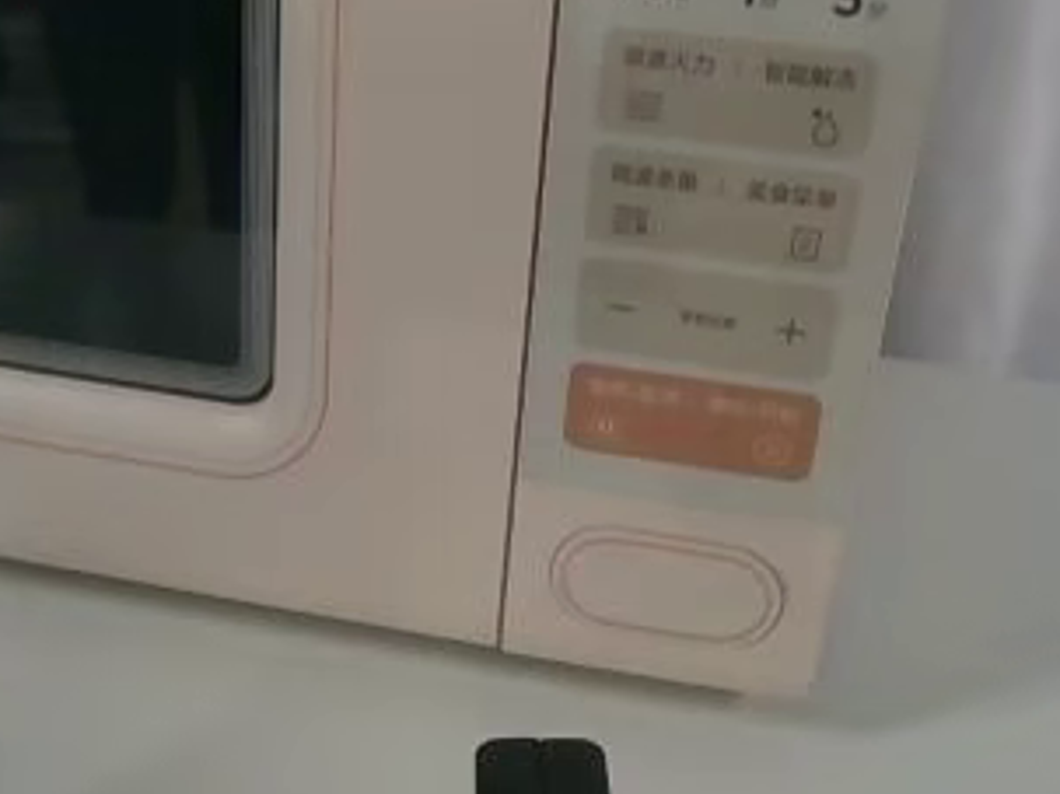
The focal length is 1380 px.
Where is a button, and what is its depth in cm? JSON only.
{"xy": [662, 585], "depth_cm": 34.4}
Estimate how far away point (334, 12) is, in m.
0.309
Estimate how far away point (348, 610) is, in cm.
36.8
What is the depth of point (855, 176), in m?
0.298
